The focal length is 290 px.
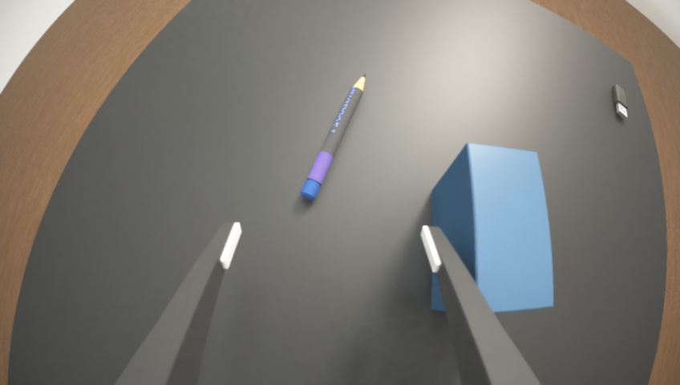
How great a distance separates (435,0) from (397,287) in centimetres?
25.2

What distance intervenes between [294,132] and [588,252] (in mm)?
209

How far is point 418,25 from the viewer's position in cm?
20.7

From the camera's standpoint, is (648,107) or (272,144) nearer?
(272,144)

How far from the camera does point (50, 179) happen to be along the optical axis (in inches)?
44.77

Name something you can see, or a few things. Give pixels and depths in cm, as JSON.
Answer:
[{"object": "plug", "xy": [620, 100], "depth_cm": 17.4}, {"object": "pen", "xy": [332, 142], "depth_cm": 15.8}, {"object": "block", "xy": [497, 226], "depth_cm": 9.4}]

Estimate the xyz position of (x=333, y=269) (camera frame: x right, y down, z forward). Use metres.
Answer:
(-0.003, 0.039, 0.143)

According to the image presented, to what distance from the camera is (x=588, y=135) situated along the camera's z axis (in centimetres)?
17.0

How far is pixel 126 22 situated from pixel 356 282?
2.684m

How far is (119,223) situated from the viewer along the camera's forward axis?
0.152 metres

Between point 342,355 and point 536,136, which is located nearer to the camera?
point 342,355

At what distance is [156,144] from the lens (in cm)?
17.2

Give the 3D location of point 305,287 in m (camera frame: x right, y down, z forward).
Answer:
(-0.018, 0.048, 0.140)

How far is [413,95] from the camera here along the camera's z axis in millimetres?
180

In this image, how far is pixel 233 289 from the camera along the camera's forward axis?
139mm

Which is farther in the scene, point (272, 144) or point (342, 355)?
point (272, 144)

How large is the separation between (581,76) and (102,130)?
0.432 m

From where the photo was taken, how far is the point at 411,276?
141mm
